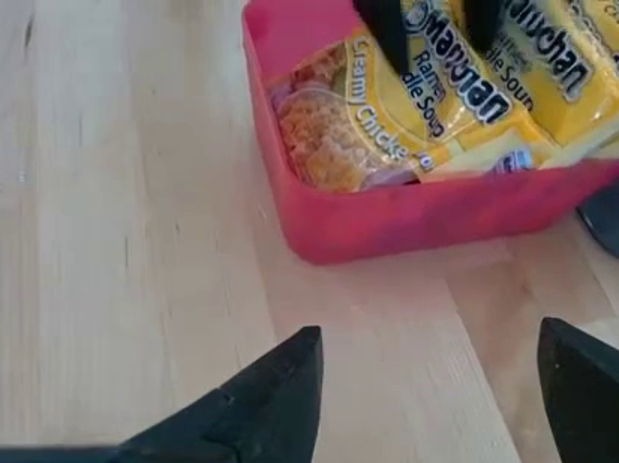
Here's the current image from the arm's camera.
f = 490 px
Q: Could you work out how far sideways the hand must move to line up with the packet at pixel (381,128)?
A: Left by 7 millimetres
Q: What's the approach distance from the fingertips to the packet at pixel (381,128)?
A: 138 millimetres
Q: Need the vertical delta between the gripper's pointing axis and the packet at pixel (381,128) in gripper coordinates.
A: Up by 38 millimetres
